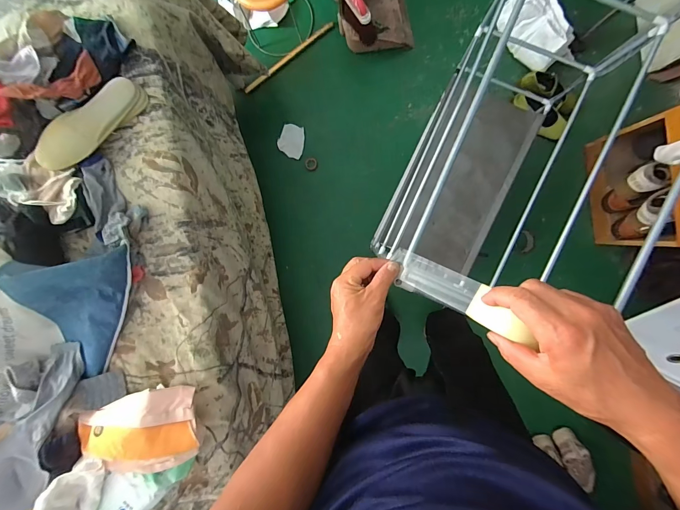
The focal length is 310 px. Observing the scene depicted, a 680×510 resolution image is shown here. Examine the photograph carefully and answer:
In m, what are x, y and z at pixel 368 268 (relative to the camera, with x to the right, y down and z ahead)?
(0.037, 0.017, 0.413)

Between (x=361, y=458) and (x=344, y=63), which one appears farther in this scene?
(x=344, y=63)

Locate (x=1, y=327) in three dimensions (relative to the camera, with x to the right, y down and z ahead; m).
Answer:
(-0.672, 0.145, 0.619)

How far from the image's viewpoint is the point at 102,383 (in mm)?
668

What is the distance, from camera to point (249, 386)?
0.849 metres

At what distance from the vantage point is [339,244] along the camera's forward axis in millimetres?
1384

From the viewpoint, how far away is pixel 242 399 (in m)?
0.794

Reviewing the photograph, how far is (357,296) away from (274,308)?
887mm

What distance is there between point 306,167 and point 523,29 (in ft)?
3.241

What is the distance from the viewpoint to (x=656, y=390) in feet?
0.782

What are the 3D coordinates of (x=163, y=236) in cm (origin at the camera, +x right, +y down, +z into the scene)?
(-38.8, -4.1, 68.5)

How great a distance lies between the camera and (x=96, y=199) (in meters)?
0.652

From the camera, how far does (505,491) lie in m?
0.240

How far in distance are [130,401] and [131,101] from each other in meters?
0.625

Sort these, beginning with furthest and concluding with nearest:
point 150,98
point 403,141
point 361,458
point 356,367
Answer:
point 403,141 > point 150,98 > point 356,367 > point 361,458

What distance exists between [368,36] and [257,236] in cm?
84.1

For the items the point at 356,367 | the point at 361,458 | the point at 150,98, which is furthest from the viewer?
the point at 150,98

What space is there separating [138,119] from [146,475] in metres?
0.729

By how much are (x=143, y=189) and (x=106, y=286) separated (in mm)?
216

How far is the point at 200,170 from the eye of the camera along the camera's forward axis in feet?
2.538

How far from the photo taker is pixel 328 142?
4.312ft

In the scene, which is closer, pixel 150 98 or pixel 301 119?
pixel 150 98

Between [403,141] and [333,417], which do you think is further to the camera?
[403,141]
